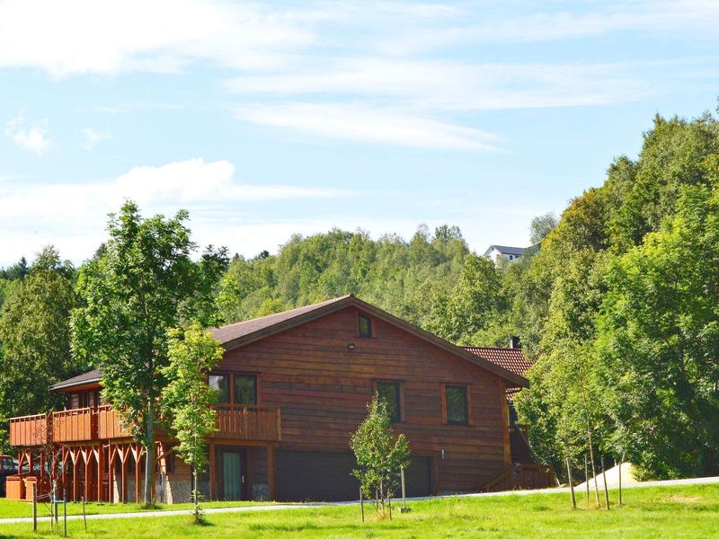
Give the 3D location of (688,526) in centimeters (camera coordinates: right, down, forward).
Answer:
(715, 559, 2597)

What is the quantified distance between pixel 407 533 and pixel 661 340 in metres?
18.4

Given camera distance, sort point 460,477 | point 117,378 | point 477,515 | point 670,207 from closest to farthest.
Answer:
1. point 477,515
2. point 117,378
3. point 460,477
4. point 670,207

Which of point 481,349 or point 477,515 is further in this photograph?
point 481,349

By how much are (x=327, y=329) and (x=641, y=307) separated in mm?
11501

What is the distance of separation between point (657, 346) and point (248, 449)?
48.7 ft

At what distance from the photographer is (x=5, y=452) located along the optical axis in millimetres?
62031

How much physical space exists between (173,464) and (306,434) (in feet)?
16.0

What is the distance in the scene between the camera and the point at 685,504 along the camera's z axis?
1182 inches

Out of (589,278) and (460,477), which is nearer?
(460,477)

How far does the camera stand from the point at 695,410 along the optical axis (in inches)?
1634

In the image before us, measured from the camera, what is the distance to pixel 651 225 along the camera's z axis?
225 ft

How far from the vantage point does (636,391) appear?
137 ft

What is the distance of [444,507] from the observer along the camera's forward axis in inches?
1262

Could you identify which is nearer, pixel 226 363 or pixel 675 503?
pixel 675 503

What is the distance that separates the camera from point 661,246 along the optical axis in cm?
4309

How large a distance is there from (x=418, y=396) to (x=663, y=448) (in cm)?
962

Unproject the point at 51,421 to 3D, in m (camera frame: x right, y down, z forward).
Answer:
(-12.02, 5.95, 46.69)

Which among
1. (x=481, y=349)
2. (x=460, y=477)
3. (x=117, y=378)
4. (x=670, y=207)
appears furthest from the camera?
(x=670, y=207)

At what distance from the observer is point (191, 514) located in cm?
3073

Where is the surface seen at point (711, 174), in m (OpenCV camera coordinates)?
(18.66, -5.03, 63.41)

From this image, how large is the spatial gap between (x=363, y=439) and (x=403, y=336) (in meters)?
13.9

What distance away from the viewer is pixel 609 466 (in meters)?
53.5
